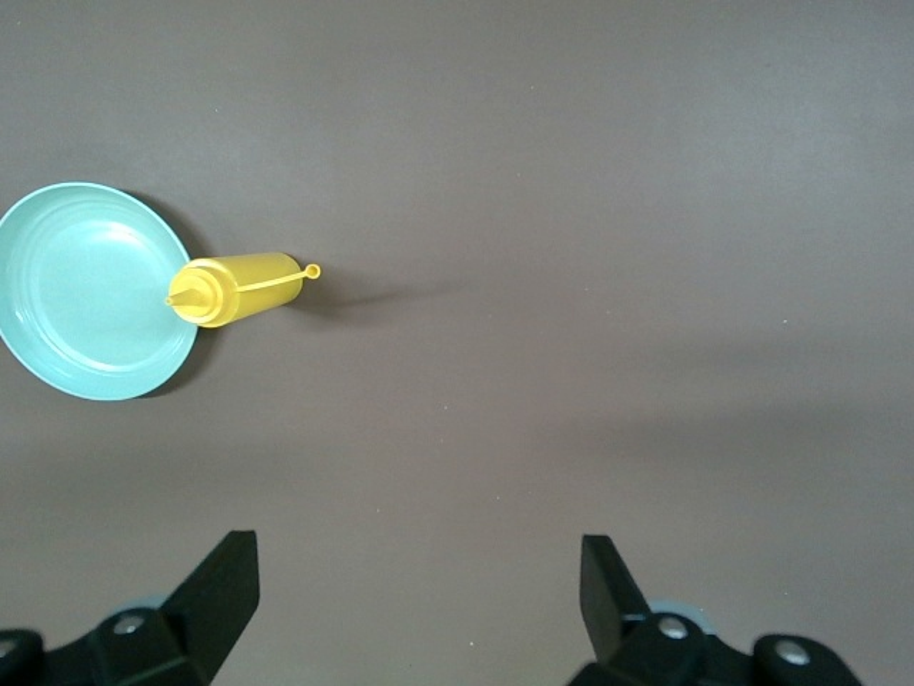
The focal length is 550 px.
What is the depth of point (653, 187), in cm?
48.3
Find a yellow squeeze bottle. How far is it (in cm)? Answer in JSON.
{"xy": [214, 292], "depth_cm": 37.2}
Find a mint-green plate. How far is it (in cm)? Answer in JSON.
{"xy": [90, 260], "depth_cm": 51.1}
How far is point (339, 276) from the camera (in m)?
0.51
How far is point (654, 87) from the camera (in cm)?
46.6
